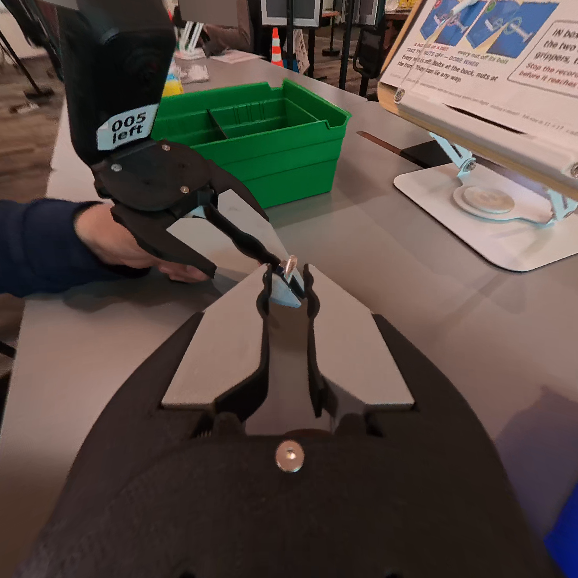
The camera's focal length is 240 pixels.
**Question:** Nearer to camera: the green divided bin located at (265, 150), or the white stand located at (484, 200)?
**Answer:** the green divided bin

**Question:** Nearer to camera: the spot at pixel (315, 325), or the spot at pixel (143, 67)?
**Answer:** the spot at pixel (315, 325)

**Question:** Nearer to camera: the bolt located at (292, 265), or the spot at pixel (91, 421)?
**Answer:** the bolt located at (292, 265)

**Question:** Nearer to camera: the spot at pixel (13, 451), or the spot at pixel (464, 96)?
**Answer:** the spot at pixel (13, 451)

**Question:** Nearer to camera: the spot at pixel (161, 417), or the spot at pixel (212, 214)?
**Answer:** the spot at pixel (161, 417)

